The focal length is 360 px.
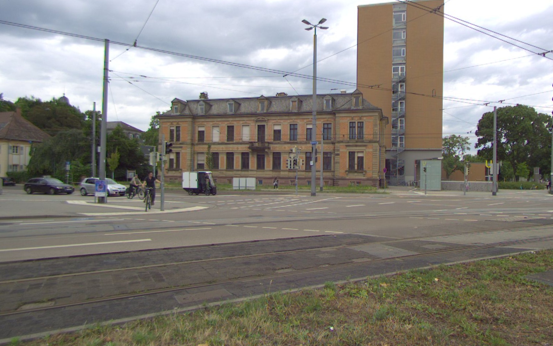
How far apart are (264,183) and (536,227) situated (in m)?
40.6

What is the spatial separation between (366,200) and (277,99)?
38.2m

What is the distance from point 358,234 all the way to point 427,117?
71.5m

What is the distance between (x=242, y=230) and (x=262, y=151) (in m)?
46.4

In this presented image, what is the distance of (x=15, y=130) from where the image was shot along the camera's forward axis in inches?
2636

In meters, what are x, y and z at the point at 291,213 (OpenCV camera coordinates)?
(0.64, 1.58, 14.67)

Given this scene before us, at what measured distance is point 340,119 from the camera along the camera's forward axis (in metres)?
51.0

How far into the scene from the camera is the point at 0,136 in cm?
6386

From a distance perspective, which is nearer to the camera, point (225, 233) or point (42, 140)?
point (225, 233)

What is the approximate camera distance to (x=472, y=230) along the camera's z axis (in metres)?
10.1

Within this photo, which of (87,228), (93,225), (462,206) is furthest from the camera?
(462,206)

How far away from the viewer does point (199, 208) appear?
17.4 metres

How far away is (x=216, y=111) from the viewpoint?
57710mm

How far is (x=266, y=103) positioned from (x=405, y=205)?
40562 mm

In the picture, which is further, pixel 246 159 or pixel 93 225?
pixel 246 159

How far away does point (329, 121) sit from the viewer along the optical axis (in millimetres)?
52354

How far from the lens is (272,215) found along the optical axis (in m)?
13.7

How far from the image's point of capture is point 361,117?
50.1m

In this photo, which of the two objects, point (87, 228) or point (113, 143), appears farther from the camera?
point (113, 143)

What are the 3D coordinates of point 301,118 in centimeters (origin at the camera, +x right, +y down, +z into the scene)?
(377, -789, 5371)

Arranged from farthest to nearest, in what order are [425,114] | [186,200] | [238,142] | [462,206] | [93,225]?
[425,114] > [238,142] > [186,200] > [462,206] > [93,225]

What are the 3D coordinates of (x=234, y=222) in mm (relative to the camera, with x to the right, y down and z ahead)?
(-1379, 1545, 11833)

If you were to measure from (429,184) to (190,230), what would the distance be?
153 ft
